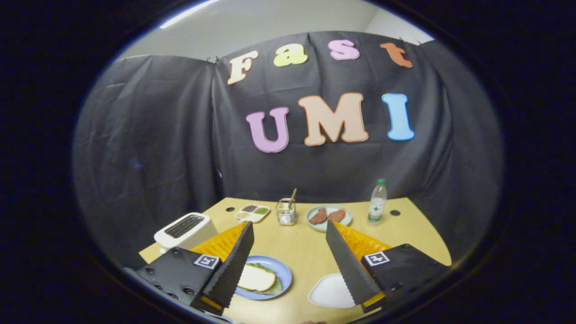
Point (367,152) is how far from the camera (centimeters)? Roughly 69.7 cm.
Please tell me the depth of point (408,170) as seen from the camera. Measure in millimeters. Roughly 614 mm.
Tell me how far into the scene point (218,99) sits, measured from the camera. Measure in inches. Roughly 36.1 in.
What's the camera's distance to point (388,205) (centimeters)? Roughly 60.7 cm.
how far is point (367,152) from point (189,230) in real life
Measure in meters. Roughly 0.849 m.
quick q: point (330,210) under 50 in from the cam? Yes.
